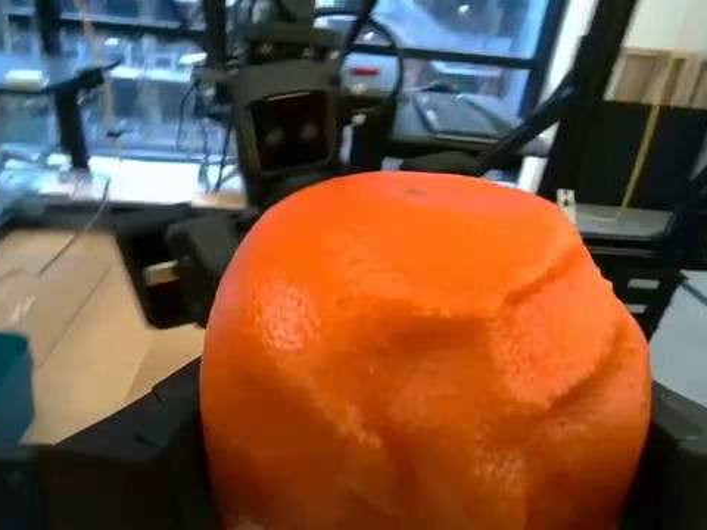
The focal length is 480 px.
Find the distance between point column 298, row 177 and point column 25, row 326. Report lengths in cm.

The distance is about 37.1 cm.

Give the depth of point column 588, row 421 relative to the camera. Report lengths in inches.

I'd say 2.4 in.

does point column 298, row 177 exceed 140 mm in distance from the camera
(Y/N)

Y

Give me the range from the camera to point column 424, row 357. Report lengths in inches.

About 2.4 in.

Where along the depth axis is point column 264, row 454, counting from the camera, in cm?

I'd estimate 6.3 cm.

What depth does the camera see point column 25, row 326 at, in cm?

That's 45.5 cm.

